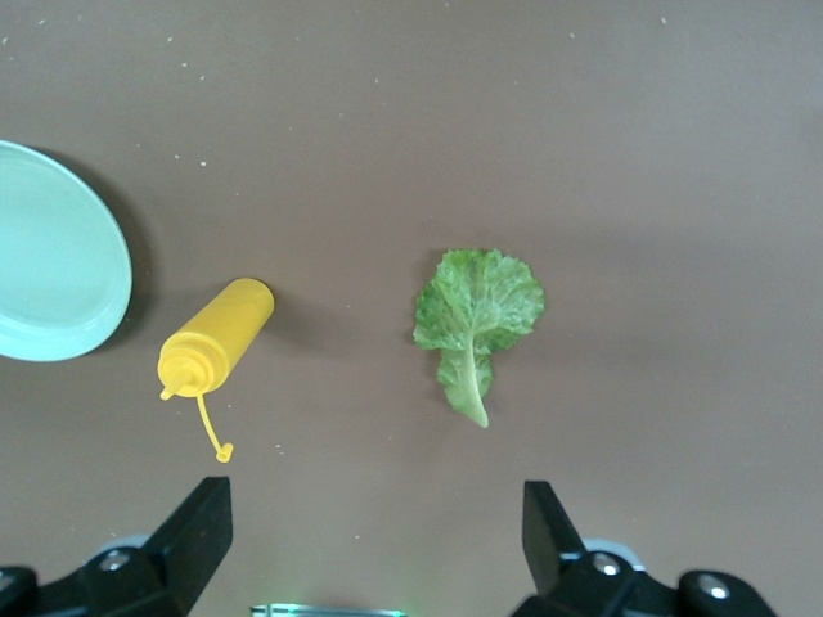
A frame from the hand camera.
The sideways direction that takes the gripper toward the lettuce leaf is right.
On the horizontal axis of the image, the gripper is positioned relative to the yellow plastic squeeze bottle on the right.
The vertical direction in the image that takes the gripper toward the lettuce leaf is up.
